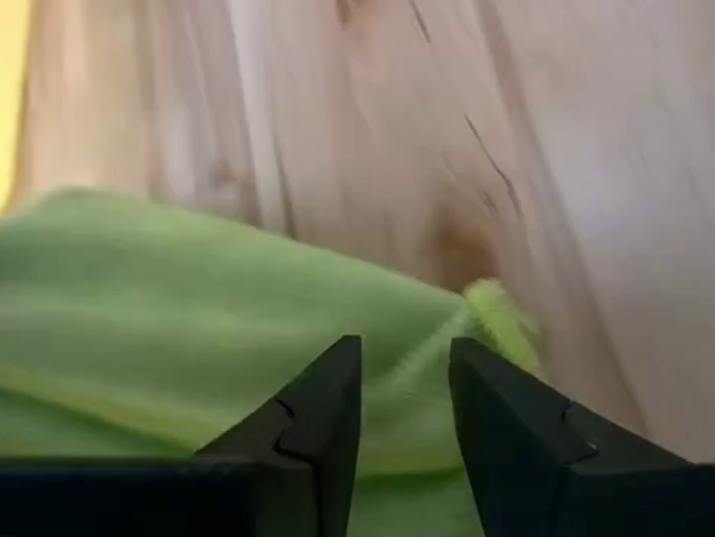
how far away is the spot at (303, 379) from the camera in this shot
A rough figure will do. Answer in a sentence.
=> Measured from the camera, the spot at (303, 379) is 8 cm away.
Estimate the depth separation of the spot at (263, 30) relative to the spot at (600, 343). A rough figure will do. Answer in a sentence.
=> The difference in camera distance, the spot at (263, 30) minus the spot at (600, 343), is 6 cm.
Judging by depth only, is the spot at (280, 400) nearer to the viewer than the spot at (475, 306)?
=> Yes
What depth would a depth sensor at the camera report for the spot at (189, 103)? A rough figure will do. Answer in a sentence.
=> The camera sees the spot at (189, 103) at a depth of 19 cm.
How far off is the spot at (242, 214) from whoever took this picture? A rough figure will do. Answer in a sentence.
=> The spot at (242, 214) lies at roughly 17 cm from the camera.
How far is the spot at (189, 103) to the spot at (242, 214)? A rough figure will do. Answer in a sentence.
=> The estimated distance from the spot at (242, 214) to the spot at (189, 103) is 5 cm.
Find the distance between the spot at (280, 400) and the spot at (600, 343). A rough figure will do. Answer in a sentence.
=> In the real scene, the spot at (280, 400) and the spot at (600, 343) are separated by 8 cm, point to point.
